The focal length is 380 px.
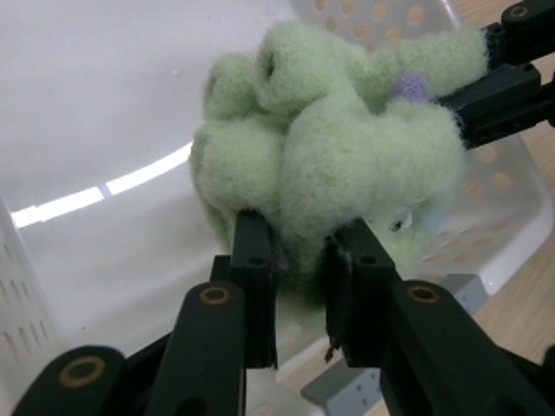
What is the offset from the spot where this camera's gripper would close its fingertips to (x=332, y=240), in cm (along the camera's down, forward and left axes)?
(-0.1, -3.1, -0.6)

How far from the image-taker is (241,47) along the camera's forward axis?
21.8cm

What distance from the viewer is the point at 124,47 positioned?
18.7cm

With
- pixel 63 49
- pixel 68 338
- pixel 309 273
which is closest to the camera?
pixel 309 273

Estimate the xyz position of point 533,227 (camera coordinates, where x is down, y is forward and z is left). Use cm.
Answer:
(0.8, 15.6, -10.5)

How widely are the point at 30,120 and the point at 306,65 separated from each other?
13.8cm

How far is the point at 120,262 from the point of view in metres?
0.16

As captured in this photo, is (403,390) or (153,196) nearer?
(403,390)

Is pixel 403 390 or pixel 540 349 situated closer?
pixel 403 390

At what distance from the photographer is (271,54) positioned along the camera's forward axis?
0.09m

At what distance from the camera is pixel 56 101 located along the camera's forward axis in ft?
0.55

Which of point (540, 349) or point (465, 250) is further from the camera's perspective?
point (540, 349)

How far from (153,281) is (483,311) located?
0.692ft

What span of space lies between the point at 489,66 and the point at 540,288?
0.22m

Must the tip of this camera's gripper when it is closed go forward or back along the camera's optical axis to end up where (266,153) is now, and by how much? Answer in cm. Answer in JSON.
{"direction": "back", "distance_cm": 2.5}

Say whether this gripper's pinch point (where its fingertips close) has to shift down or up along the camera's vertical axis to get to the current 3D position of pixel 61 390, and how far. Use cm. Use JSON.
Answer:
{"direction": "down", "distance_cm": 1.7}

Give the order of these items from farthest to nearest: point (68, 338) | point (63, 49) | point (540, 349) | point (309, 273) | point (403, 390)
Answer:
point (540, 349) → point (63, 49) → point (68, 338) → point (309, 273) → point (403, 390)

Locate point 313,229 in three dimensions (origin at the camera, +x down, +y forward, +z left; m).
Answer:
(0.005, 0.083, -0.008)

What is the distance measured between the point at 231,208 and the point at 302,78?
35 mm

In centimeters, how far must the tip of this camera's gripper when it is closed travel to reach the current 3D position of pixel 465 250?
8.9

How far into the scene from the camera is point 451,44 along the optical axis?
0.11 meters

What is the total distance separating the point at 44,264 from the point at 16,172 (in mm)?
41

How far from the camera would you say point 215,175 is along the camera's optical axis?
8.8cm

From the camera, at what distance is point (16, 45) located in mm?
165

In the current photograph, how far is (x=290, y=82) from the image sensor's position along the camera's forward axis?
0.09 meters

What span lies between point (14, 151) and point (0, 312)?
9.0 cm

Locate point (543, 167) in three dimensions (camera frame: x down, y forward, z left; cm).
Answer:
(-3.4, 31.6, -22.0)
